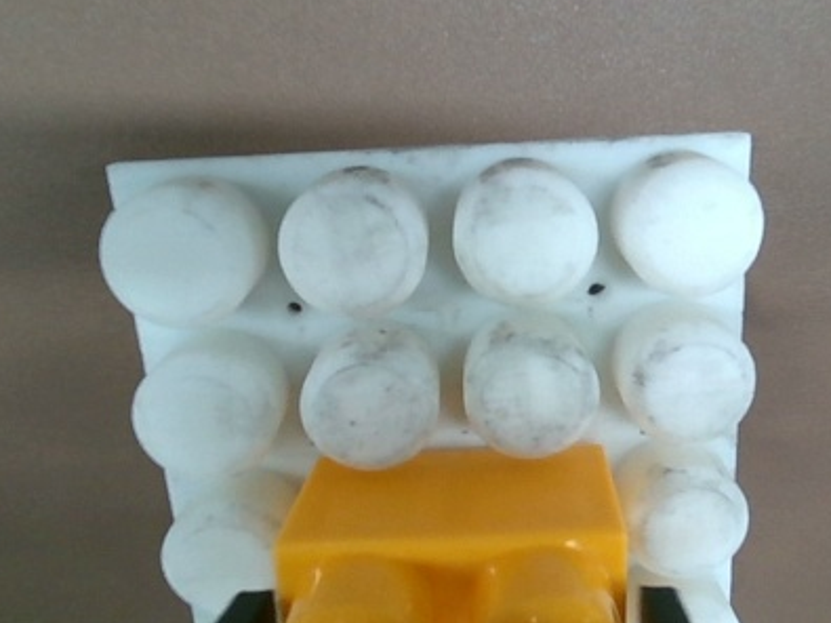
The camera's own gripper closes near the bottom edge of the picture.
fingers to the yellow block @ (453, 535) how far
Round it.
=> 4 cm
